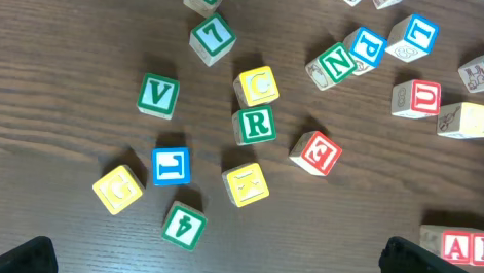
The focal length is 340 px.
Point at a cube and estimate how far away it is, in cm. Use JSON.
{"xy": [211, 35], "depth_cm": 28.9}
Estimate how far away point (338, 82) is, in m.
0.33
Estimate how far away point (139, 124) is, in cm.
30.6
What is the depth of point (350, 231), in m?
0.33
